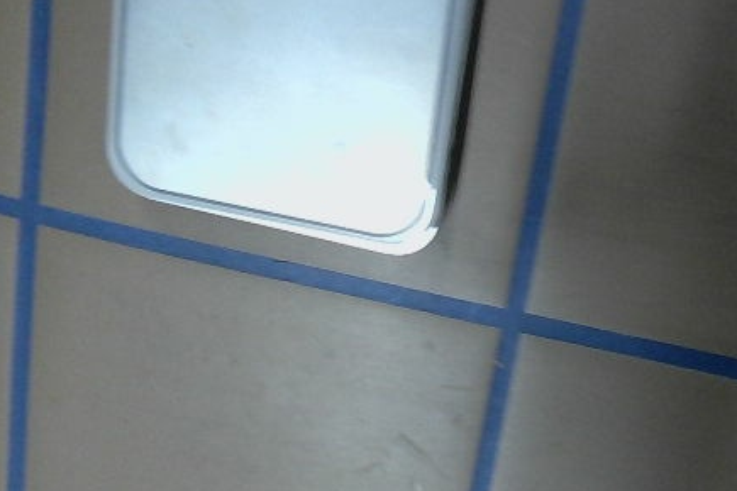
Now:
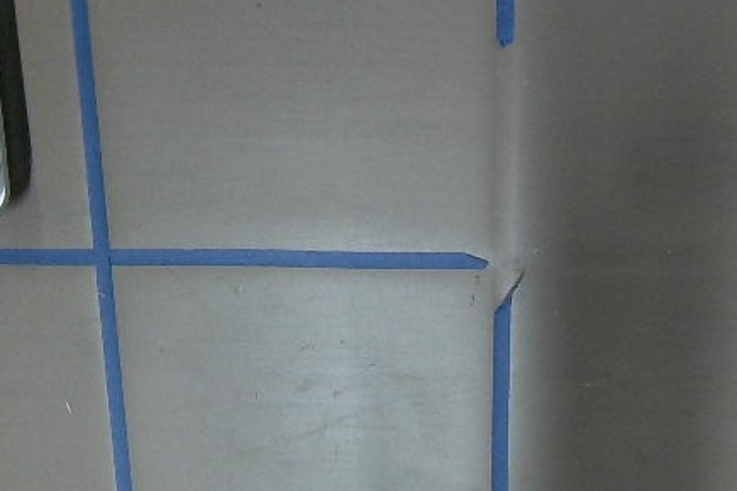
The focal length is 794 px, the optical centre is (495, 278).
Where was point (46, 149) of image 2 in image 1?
[484, 180]
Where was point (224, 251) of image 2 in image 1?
[665, 342]
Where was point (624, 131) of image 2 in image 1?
out of view
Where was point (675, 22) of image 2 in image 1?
out of view
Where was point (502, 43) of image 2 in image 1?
out of view
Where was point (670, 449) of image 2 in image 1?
out of view
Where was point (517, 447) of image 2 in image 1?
out of view
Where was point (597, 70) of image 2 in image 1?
out of view
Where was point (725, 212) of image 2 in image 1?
out of view
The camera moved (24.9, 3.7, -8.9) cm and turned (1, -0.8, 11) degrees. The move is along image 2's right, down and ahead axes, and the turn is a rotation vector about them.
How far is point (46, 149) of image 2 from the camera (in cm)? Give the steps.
In image 1: (484, 180)
Lens distortion: small
Corrected for the turn = (484, 180) rotated by (-1, 0.8, -11) degrees = (478, 197)
Shift in x = 478 - 46 = 432 px
Pixels from centre = 478 - 495 = -17 px
Depth = (focal length × move right - pixels from centre × move ahead) / shift = (794 × 24.9 - (-17) × (-8.9)) / 432 = (19770.6 - 151.3) / 432 = 19619.3 / 432 = 45.4 cm
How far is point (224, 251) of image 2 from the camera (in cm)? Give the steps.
In image 1: (665, 342)
Lens distortion: small
Corrected for the turn = (665, 342) rotated by (-1, 0.8, -11) degrees = (687, 321)
Shift in x = 687 - 224 = 463 px
Pixels from centre = 687 - 495 = 192 px
Depth = (focal length × move right - pixels from centre × move ahead) / shift = (794 × 24.9 - 192 × (-8.9)) / 463 = (19770.6 - (-1708.8)) / 463 = 21479.4 / 463 = 46.4 cm
